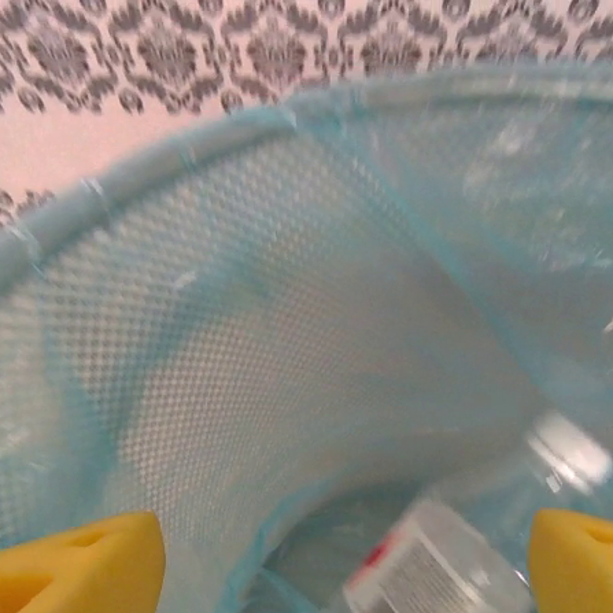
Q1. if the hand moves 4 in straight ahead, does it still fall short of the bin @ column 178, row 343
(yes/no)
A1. No

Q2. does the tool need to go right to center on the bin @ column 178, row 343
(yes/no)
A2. No

